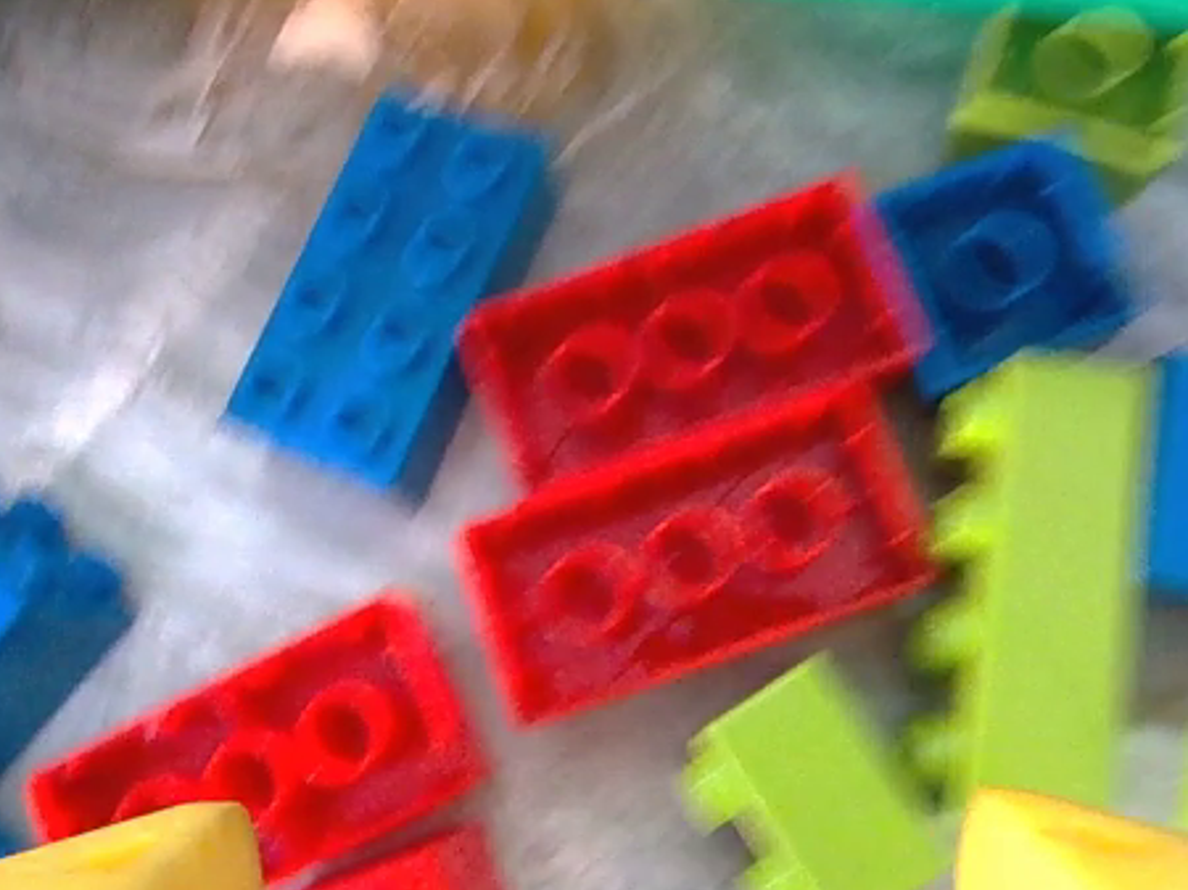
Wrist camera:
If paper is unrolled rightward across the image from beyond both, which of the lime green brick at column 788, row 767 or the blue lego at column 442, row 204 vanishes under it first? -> the blue lego
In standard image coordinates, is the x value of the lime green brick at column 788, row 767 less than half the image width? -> no
